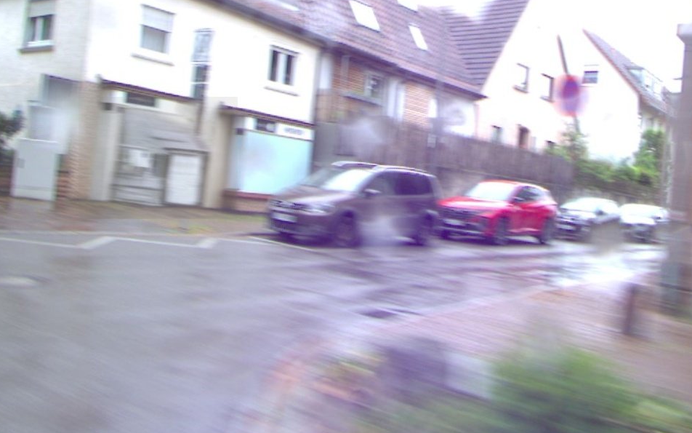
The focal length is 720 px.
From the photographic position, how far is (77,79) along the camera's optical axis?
56.2 ft

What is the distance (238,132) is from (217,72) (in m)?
1.67

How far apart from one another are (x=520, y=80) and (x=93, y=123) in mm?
23071

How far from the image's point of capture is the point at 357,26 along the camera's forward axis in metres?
24.4

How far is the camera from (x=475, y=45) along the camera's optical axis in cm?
3308

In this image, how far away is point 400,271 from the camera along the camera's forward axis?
1140 centimetres

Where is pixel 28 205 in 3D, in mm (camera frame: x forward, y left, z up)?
(15994, 6705, 243)

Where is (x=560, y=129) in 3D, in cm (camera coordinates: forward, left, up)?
(3670, -1130, 436)

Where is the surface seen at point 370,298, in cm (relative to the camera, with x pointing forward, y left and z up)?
(878, -32, -95)

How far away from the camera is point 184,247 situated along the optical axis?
466 inches

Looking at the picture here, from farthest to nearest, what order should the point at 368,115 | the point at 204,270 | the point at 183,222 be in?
1. the point at 368,115
2. the point at 183,222
3. the point at 204,270

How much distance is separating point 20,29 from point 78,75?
3.27m

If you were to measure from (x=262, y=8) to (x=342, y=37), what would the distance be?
11.0 ft

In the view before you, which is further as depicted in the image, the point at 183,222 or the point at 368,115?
the point at 368,115

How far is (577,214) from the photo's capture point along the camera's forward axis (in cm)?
2296

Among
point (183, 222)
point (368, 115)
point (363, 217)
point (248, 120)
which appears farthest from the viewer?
point (368, 115)

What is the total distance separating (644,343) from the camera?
6.94m

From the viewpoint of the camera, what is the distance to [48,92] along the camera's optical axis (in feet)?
53.9

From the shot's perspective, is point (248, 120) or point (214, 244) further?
point (248, 120)

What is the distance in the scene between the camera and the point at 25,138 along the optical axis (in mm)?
18478

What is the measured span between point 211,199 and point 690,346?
595 inches

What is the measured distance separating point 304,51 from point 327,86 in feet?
4.41
